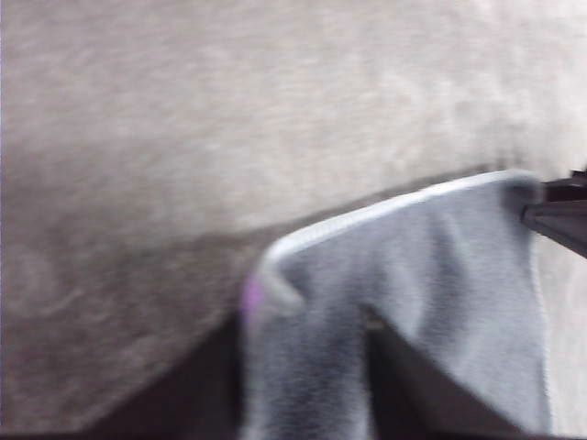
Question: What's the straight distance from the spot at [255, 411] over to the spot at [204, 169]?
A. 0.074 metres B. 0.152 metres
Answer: A

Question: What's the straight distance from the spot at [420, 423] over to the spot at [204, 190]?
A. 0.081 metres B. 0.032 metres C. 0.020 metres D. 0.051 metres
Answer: A

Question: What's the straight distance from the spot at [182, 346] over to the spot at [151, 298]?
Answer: 0.016 metres

